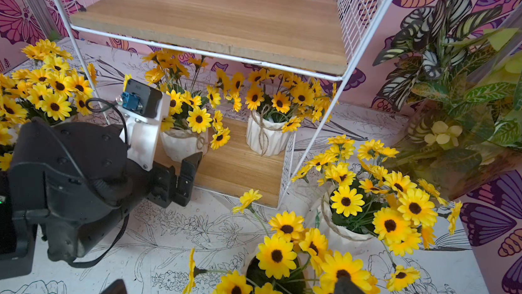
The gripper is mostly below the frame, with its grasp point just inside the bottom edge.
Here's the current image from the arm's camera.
gripper has to go left to reach the sunflower pot at [266, 138]? -> Nope
Determine the axial distance between the fingertips and the sunflower pot at [266, 138]. -> Roughly 13.5 in ahead of the tips.
